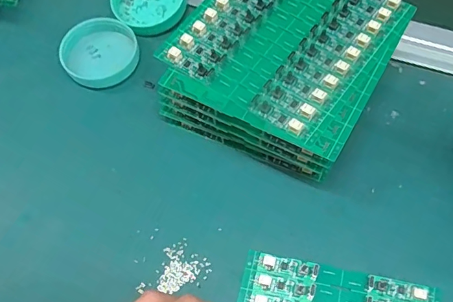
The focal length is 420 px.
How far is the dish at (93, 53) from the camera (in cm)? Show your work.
Endpoints: (58, 53), (139, 53)
Actual size ≈ 6.9 cm
Size in pixels = 139 - 58 = 81 px
Depth = focal length * actual size / size in pixels = 420 * 6.9 / 81 = 35.8 cm
